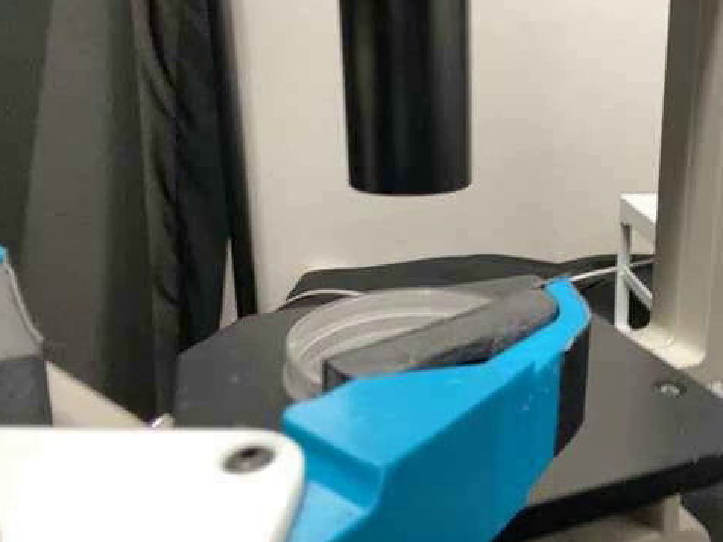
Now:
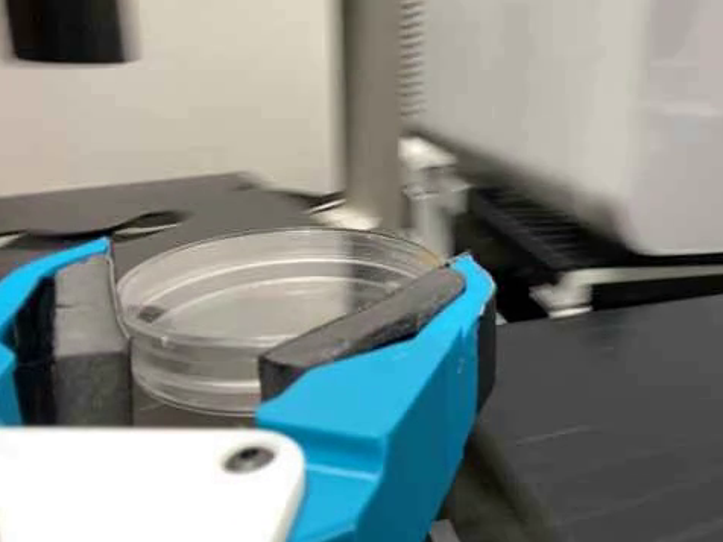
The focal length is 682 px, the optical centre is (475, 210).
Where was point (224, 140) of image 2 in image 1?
[464, 205]
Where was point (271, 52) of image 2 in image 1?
[512, 118]
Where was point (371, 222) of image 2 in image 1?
[694, 353]
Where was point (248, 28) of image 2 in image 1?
[492, 95]
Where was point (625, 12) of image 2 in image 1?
out of view
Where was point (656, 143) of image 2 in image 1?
out of view
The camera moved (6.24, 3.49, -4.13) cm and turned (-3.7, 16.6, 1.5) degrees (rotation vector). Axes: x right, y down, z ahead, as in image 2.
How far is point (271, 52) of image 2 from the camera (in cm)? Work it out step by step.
In image 1: (512, 118)
Lens distortion: small
With the camera's turn undone = (512, 118) rotated by (3.7, -16.6, -1.5) degrees = (307, 71)
Disparity in x = 307 − 271 = 36 px
Pixels from centre = 307 − 475 = -168 px
Depth = (focal length × move right − pixels from centre × move ahead) / disparity = (682 × 6.24 − (-168) × (-4.13)) / 36 = (4255.68 − 693.84) / 36 = 3561.84 / 36 = 98.9 cm
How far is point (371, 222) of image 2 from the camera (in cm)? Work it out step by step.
In image 1: (694, 353)
Lens distortion: small
With the camera's turn undone = (694, 353) rotated by (3.7, -16.6, -1.5) degrees = (491, 299)
Disparity in x = 491 − 371 = 120 px
Pixels from centre = 491 − 475 = 16 px
Depth = (focal length × move right − pixels from centre × move ahead) / disparity = (682 × 6.24 − 16 × (-4.13)) / 120 = (4255.68 − (-66.08)) / 120 = 4321.76 / 120 = 36.0 cm
